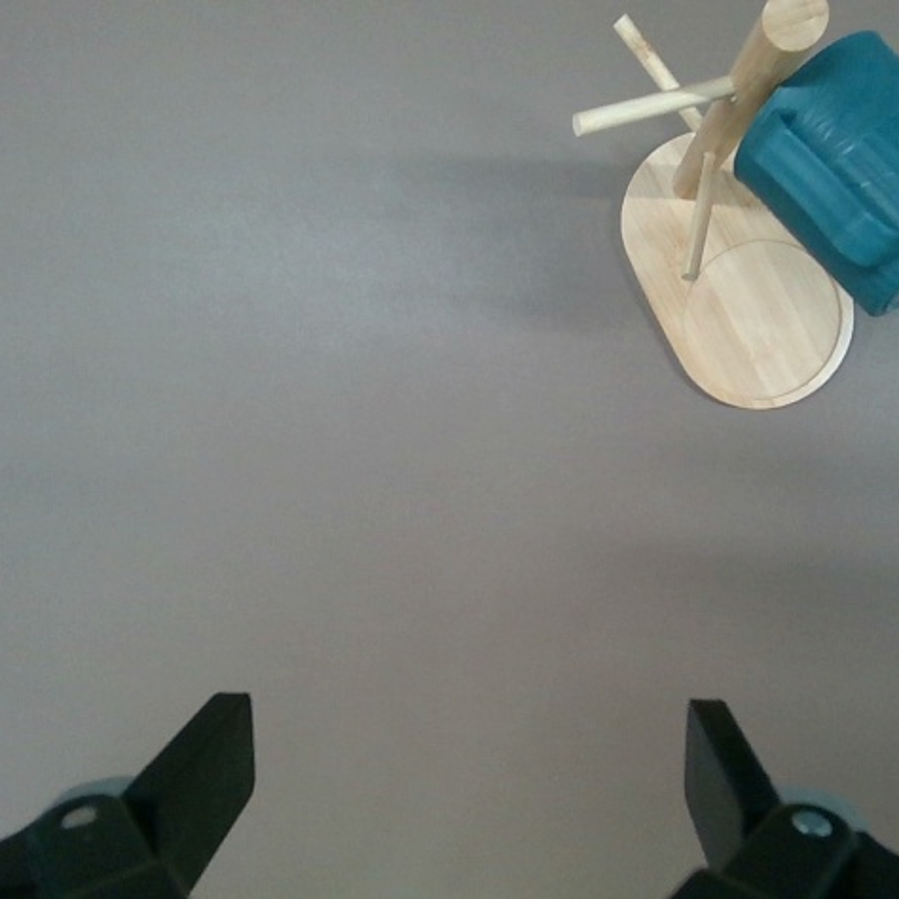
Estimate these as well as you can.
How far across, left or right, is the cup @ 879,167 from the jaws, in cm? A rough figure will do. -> right 15
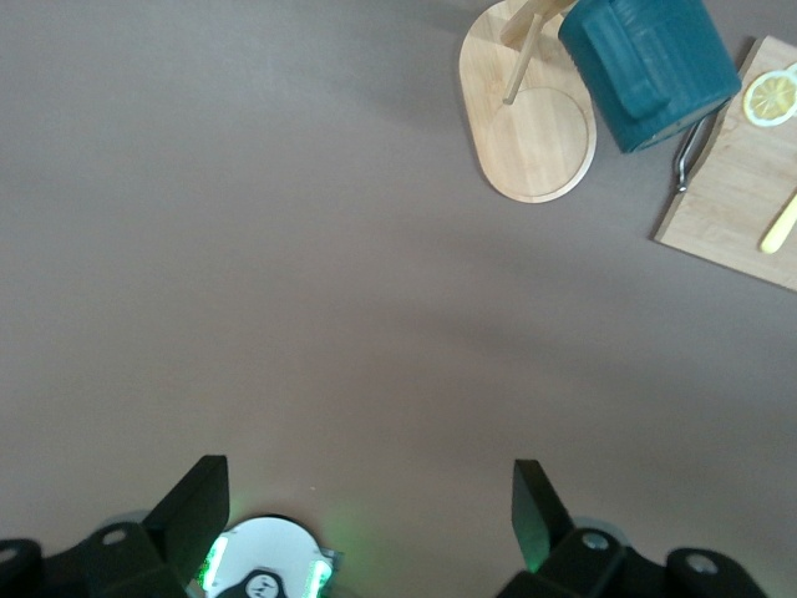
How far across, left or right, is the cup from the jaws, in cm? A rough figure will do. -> right 15
